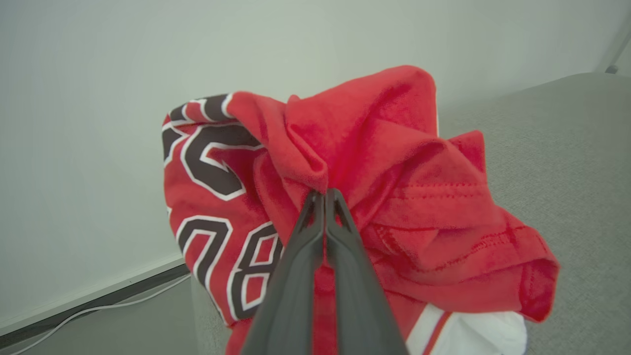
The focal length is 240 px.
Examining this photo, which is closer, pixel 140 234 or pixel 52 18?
pixel 52 18

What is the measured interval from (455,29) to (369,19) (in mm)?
169

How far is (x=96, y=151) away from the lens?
0.356 metres

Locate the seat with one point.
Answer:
(567,147)

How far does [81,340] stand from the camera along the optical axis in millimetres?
396

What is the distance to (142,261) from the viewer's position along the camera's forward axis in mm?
525

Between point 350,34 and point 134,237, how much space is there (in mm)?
566

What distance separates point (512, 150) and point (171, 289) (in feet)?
1.977

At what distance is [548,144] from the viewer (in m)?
0.298

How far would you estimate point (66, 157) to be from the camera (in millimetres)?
342

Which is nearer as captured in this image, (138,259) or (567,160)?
(567,160)

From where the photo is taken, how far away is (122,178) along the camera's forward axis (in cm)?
40.1

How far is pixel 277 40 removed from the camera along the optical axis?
35.2 cm

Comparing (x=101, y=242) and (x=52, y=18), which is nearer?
(x=52, y=18)

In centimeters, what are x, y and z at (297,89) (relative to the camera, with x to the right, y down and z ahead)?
(-3.1, -14.9, 41.7)

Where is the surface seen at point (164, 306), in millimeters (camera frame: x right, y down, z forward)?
(-280, 239, 439)

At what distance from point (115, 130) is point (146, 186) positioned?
4.68 inches

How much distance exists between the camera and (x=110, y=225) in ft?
1.477

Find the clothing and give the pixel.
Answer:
[394,162]
